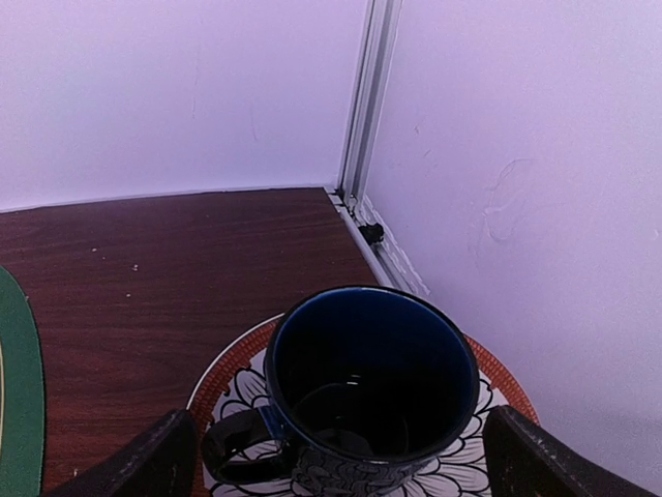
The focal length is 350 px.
In the actual world, the spot at pixel x=608, y=166 is how far from the spot at pixel x=441, y=71, in cm? Answer in a sentence.
It comes to 19.0 cm.

From this vantage point, how far off is the spot at pixel x=324, y=278, in cm? Tell me briefly.
Close to 31.3 cm.

Work out whether the spot at pixel x=87, y=89 or the spot at pixel x=200, y=153 is the more distant one. Tell me briefly.
Farther: the spot at pixel x=200, y=153

